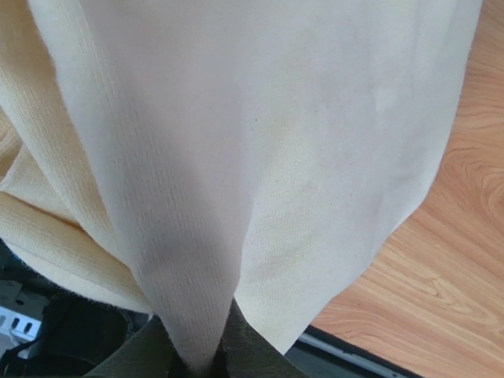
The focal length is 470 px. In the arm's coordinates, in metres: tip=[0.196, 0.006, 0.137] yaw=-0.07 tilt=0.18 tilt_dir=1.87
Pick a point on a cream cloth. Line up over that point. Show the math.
Cream cloth: at (141, 189)
Where the gripper would land: (220, 107)
Offset right in the image ≈ -0.011 m
Offset up in the image ≈ 0.056 m, after correcting for the viewing angle (in raw pixels, the point is below the landing spot)
Image right, in the arm's axes = (cos(yaw), sin(yaw)) = (cos(-0.07), sin(-0.07)) = (0.998, -0.070)
Image up, in the arm's axes = (-sin(yaw), cos(yaw)) = (0.070, 0.998)
Move = offset right × image right + offset up × image up = -0.011 × (0.998, -0.070) + 0.056 × (0.070, 0.998) = (-0.007, 0.057) m
Target = tip + move = (0.196, 0.006) + (-0.007, 0.057) = (0.189, 0.063) m
Distance to move = √((-0.007)² + 0.057²) = 0.057 m
Lined up before the move (within 0.02 m)? 0.057 ≥ 0.02, so no
